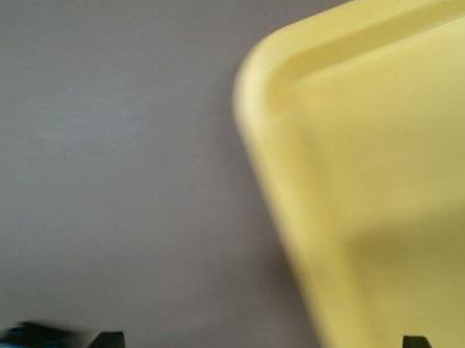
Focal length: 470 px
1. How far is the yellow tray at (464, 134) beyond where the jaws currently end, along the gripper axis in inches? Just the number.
4.2
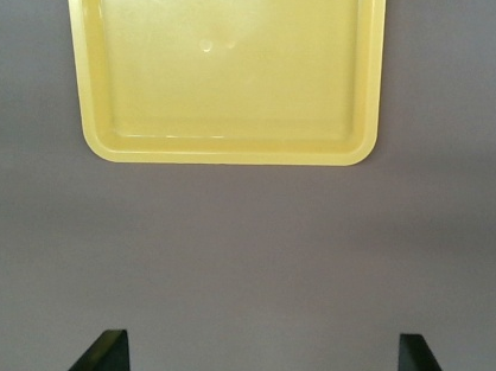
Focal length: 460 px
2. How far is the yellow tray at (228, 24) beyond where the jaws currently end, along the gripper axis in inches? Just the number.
14.8
